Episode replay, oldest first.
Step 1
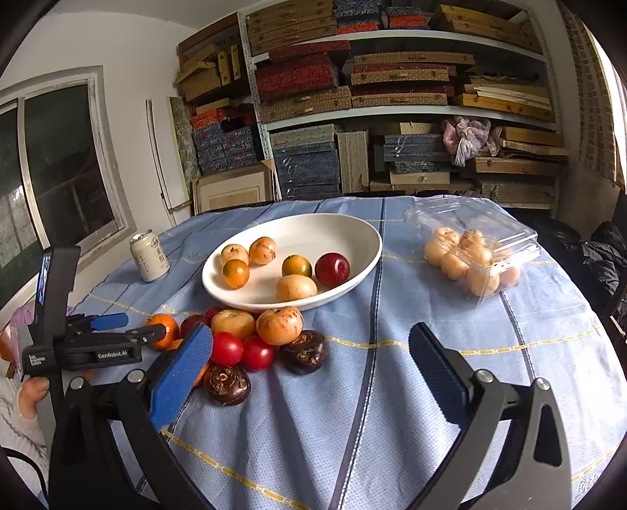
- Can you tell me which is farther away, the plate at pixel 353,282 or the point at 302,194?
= point at 302,194
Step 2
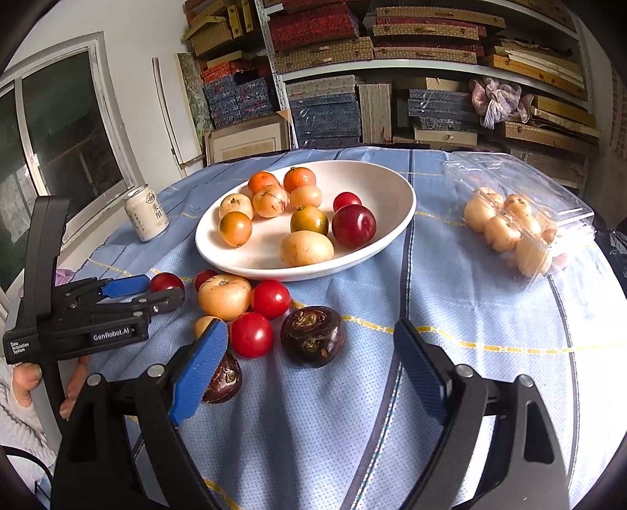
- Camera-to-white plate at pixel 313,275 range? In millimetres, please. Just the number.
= 184
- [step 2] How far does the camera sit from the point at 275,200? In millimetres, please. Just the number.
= 281
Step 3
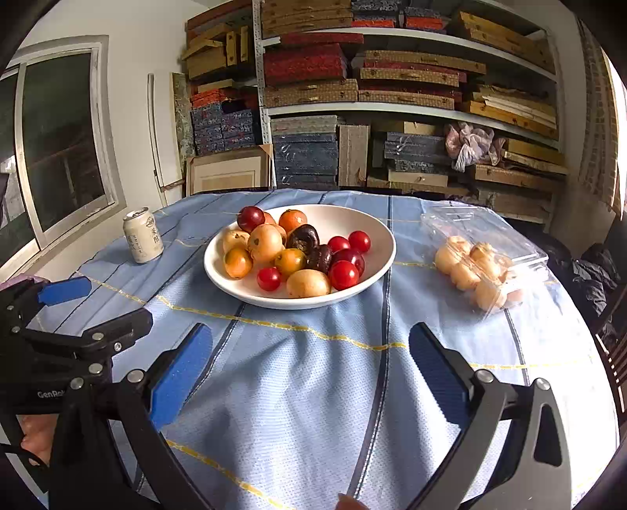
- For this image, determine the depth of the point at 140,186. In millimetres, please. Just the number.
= 1190
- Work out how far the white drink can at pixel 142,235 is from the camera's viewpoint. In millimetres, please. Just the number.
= 342
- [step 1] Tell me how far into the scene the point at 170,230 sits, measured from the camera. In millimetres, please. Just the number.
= 674
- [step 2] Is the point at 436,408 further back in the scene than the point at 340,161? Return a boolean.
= false
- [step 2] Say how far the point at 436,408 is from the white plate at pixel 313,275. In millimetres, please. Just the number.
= 134
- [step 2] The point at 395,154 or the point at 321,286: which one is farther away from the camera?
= point at 395,154
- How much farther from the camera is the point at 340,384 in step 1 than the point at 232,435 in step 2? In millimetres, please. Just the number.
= 64
